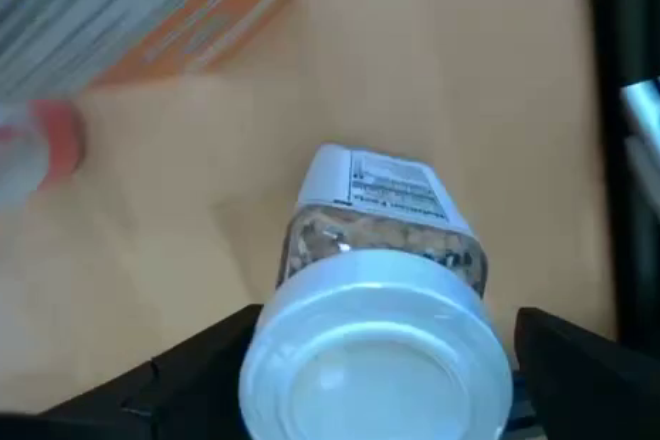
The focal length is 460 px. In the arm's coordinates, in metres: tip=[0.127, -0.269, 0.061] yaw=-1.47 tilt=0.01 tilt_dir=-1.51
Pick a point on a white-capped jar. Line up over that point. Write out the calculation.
White-capped jar: at (376, 375)
Where the gripper would land: (390, 325)
Offset right in the image ≈ -0.005 m
Offset up in the image ≈ 0.009 m (as if seen from straight overhead; perspective puts the point's pixel below the landing spot)
Image right, in the arm's axes = (cos(yaw), sin(yaw)) = (cos(-1.47), sin(-1.47)) = (0.101, -0.995)
Image up, in the arm's axes = (-sin(yaw), cos(yaw)) = (0.995, 0.101)
Move = offset right × image right + offset up × image up = -0.005 × (0.101, -0.995) + 0.009 × (0.995, 0.101) = (0.008, 0.006) m
Target = tip + move = (0.127, -0.269) + (0.008, 0.006) = (0.135, -0.263) m
Length of the move = √(0.008² + 0.006²) = 0.010 m
Lined up before the move (within 0.02 m)? 0.010 < 0.02, so yes
